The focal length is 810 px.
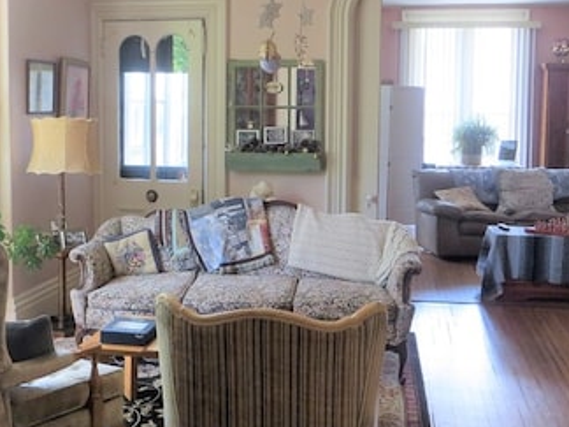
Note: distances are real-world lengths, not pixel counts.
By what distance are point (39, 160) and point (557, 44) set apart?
7.94 meters

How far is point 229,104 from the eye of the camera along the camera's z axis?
20.0 feet

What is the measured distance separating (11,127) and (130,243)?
40.4 inches

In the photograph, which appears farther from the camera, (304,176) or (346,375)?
(304,176)

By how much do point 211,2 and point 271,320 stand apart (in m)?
4.12

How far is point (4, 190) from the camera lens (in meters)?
4.89

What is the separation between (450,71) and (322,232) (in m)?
6.47

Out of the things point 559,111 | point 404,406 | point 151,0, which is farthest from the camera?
point 559,111

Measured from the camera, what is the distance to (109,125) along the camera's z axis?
624 centimetres

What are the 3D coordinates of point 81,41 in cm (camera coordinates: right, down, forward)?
(-153, -130, 595)

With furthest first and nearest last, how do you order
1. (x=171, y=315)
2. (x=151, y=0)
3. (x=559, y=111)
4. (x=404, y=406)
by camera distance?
1. (x=559, y=111)
2. (x=151, y=0)
3. (x=404, y=406)
4. (x=171, y=315)

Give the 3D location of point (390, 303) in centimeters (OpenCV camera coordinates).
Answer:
(58, 49, 451)

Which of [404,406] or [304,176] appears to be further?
[304,176]

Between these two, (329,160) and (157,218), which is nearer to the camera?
(157,218)

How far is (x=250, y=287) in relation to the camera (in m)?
4.63

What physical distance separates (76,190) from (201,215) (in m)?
1.30

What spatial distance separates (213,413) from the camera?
2.53m

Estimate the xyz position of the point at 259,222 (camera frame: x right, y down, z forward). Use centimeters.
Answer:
(-17, 5, 518)

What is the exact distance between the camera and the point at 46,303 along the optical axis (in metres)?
5.51

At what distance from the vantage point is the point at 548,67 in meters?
10.5

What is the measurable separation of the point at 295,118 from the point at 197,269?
1600 mm

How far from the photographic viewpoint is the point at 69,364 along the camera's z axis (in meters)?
3.07

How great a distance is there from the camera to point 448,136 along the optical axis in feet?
35.8
